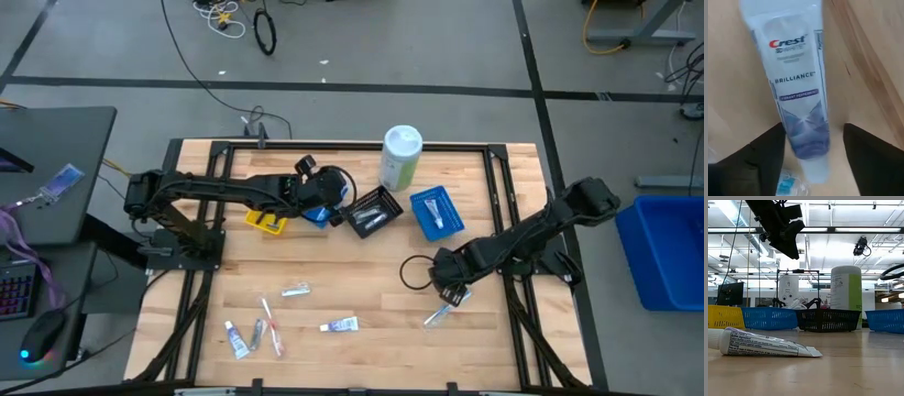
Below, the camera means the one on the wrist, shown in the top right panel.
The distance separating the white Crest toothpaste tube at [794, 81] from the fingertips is 0.043m.
